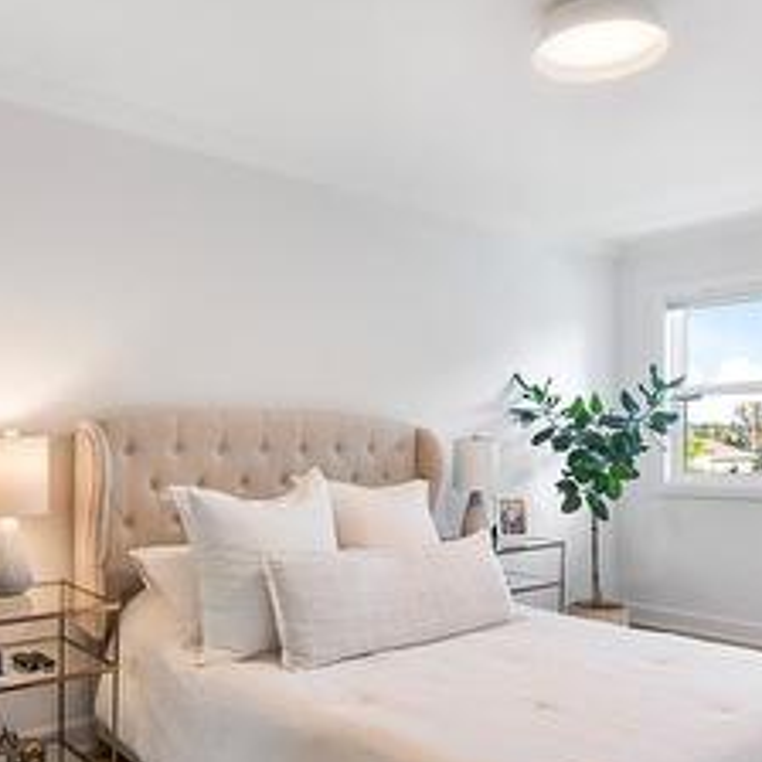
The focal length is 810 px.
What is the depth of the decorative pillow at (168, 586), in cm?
268.9
